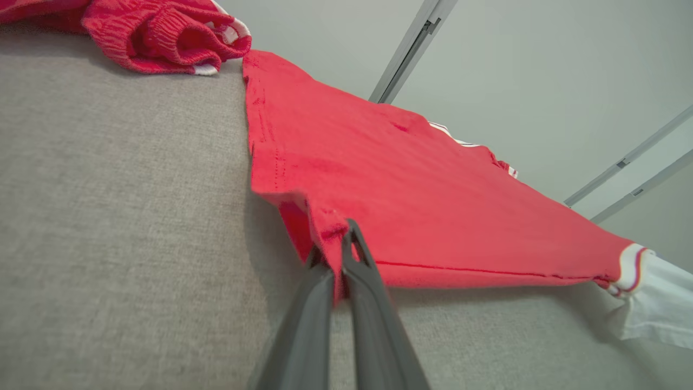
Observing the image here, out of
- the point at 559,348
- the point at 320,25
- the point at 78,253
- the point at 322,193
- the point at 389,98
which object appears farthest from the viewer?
the point at 389,98

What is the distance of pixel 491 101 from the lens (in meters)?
0.751

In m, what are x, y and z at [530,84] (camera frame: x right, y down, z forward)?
(0.522, -0.345, 0.727)

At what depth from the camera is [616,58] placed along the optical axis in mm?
699

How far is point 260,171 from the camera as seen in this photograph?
16.0cm

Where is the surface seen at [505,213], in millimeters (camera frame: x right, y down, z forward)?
(155, 7, 254)

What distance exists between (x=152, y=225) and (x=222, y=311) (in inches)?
2.05

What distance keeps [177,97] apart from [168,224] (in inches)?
4.54

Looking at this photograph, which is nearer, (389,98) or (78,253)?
(78,253)

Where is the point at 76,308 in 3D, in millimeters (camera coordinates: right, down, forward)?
(-96, 36, 88)

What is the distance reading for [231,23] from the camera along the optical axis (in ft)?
0.811

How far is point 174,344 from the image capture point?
9.6 cm

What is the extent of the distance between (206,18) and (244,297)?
0.244 meters

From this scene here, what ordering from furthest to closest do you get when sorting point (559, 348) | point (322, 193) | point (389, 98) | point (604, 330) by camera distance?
point (389, 98), point (604, 330), point (559, 348), point (322, 193)

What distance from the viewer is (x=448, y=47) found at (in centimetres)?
63.0

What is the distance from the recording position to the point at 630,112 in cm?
84.3

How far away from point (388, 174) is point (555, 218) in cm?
22.3

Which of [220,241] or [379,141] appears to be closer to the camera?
[220,241]

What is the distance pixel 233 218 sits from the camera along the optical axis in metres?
0.141

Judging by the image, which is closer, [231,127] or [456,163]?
[231,127]

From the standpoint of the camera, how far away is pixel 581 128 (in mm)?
866

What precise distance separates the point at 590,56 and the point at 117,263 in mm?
1058
